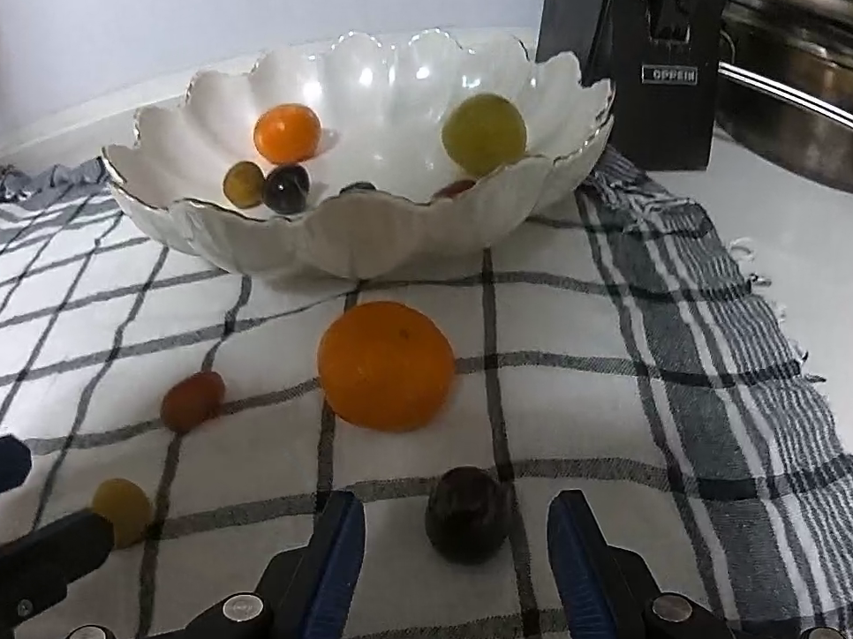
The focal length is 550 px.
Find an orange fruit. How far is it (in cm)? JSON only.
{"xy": [381, 361], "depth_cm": 17.4}
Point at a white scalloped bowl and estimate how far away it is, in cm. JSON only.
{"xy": [381, 98], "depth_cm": 36.9}
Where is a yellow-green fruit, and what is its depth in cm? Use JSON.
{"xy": [484, 134], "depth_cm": 28.3}
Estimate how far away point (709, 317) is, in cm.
22.9
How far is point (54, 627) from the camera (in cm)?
13.0
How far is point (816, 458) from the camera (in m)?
0.167
